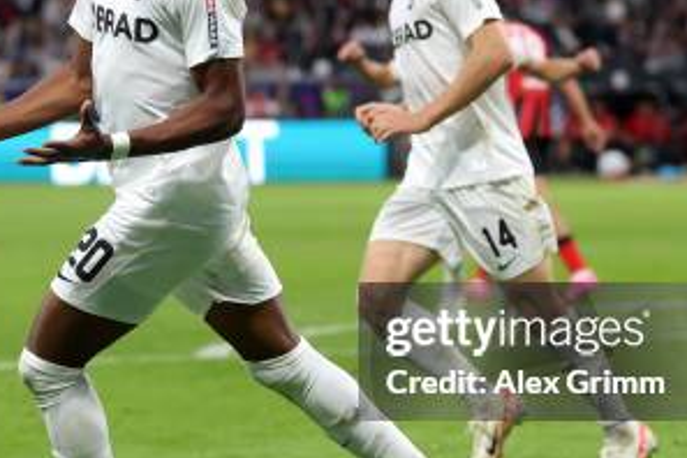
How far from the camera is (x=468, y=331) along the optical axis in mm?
20491

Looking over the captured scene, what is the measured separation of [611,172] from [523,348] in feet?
197

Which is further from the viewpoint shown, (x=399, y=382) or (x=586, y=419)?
(x=586, y=419)

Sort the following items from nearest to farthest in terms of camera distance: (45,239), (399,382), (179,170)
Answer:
(179,170) < (399,382) < (45,239)

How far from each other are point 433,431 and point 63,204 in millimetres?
43927

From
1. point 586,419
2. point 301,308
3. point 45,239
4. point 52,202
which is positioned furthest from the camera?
point 52,202

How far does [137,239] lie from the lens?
1383 centimetres

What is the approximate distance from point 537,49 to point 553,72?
104 cm

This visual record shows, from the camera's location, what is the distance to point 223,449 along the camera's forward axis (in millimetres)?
20985

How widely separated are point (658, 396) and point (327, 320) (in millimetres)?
10810

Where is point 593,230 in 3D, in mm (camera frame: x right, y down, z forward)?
(2688, 12, 51235)

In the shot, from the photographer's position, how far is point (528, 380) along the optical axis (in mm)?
21171

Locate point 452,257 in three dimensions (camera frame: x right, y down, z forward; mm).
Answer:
(485, 129, 21238)

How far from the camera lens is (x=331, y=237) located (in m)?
50.4

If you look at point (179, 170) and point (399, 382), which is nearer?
point (179, 170)

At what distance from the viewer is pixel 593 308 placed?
24009 millimetres

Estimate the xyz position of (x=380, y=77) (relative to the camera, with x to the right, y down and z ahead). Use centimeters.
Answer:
(17, -70, 2183)

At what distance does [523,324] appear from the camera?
19.0m

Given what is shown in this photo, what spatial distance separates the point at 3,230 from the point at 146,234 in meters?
40.9

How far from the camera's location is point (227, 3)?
13695 millimetres

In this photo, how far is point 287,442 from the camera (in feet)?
70.1

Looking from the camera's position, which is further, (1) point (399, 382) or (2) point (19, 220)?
(2) point (19, 220)

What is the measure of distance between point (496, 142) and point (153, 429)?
3786mm
